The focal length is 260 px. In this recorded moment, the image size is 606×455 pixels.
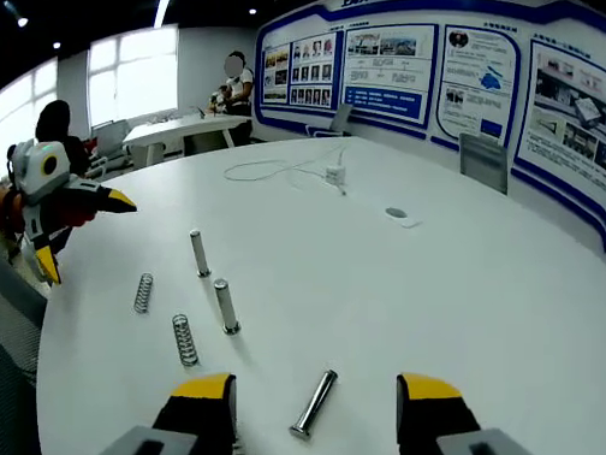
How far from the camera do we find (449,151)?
183.1cm

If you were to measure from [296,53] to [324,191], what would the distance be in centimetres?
350.2

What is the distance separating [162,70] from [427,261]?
15.193ft

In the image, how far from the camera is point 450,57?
148.4 centimetres

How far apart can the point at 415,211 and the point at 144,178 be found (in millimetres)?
702

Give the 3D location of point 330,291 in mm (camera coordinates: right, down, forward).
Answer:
(29, 69, 267)

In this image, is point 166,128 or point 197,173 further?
point 166,128

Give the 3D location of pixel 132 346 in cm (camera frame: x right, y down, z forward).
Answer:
(-16.8, 10.8, 18.5)

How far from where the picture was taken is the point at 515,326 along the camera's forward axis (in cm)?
20.9

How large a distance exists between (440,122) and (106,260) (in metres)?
2.309

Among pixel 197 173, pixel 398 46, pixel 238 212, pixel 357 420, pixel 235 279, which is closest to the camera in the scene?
pixel 357 420

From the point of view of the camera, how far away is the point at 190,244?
0.337 meters

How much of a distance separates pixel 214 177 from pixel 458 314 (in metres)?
0.575

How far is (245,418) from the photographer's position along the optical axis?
0.143m

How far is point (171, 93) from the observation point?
134.89 inches

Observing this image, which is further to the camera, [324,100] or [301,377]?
[324,100]

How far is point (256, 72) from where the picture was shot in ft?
13.292

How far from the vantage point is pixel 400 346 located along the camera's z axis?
0.668ft

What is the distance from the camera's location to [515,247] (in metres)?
0.374

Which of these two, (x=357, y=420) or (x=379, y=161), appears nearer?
(x=357, y=420)

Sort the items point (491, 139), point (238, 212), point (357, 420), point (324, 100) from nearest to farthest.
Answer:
1. point (357, 420)
2. point (238, 212)
3. point (491, 139)
4. point (324, 100)

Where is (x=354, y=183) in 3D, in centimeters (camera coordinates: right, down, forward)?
(11.7, -10.4, 57.7)

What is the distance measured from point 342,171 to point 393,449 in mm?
504
